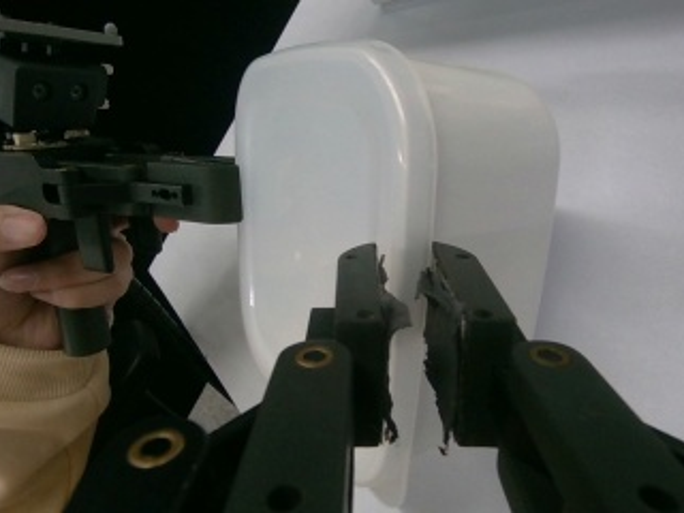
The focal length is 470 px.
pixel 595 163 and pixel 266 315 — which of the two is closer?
pixel 595 163

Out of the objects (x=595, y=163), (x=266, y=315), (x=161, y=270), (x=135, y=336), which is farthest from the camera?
(x=161, y=270)

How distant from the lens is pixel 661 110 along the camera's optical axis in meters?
0.164

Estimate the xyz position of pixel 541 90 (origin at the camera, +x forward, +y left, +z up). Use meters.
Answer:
(0.208, -0.092, 0.076)

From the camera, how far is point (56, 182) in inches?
7.82

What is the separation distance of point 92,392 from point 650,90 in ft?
1.123

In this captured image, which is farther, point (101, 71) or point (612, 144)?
point (101, 71)

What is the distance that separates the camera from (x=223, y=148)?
49.1cm

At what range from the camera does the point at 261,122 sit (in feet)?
0.596

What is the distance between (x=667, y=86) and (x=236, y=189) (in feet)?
0.571

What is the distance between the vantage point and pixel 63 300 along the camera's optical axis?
0.256m

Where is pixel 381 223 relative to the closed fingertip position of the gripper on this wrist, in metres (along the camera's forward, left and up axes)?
(-0.006, 0.005, 0.014)

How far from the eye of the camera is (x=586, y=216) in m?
0.170

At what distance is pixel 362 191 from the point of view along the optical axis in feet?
0.402

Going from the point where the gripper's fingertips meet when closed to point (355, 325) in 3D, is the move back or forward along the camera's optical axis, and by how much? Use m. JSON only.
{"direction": "back", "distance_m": 0.038}

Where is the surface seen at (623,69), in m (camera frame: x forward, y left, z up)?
(0.182, -0.114, 0.076)

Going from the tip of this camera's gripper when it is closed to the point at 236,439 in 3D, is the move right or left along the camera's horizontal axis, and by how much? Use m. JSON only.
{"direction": "left", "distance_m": 0.028}

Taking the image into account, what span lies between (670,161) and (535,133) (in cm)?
5.8

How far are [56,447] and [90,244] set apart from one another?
0.515ft

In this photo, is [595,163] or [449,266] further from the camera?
[595,163]

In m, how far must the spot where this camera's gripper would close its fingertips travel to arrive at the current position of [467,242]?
0.024

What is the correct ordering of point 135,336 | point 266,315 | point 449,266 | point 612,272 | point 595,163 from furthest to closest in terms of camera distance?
point 135,336, point 266,315, point 595,163, point 612,272, point 449,266

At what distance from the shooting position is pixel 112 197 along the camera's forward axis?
20.4 cm

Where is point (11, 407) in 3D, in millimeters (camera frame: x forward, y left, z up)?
(277, 191, -87)

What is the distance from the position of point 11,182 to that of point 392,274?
192 millimetres

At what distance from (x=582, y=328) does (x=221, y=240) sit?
0.302 metres

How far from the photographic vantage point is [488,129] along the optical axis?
123mm
